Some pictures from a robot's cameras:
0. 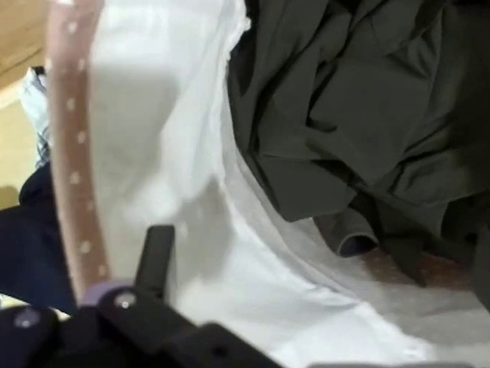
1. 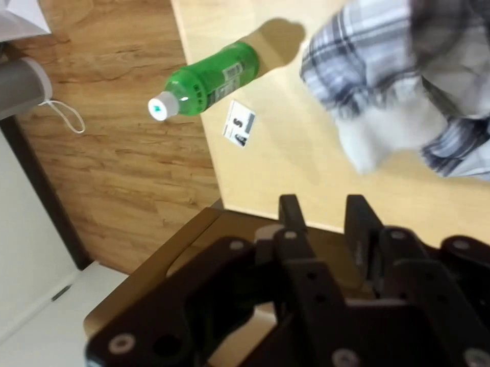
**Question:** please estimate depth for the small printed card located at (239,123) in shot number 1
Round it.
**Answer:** The camera is 0.70 m from the small printed card located at (239,123) in shot number 1.

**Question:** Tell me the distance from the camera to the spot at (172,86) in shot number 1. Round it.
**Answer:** The spot at (172,86) in shot number 1 sits about 0.49 m away.

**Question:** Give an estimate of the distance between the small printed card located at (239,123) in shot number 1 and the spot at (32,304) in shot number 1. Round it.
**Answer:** They're about 2.33 m apart.

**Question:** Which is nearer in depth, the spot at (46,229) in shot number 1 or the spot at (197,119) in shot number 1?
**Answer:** Looks like the spot at (197,119) in shot number 1.

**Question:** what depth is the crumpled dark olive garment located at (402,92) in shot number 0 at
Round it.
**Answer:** That's 0.42 m.

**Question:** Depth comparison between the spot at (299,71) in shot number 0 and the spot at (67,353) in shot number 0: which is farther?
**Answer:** The spot at (299,71) in shot number 0 is more distant.

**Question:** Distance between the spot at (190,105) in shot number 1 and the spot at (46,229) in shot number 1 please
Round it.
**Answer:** It comes to 2.31 m.

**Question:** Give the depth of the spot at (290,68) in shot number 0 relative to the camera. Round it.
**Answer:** I'd say 0.42 m.

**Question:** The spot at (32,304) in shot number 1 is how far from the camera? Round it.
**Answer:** The camera is 2.40 m from the spot at (32,304) in shot number 1.

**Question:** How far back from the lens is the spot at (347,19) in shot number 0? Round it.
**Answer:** It's roughly 0.44 m from the lens.

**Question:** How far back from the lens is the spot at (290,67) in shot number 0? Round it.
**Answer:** Approximately 0.42 m.

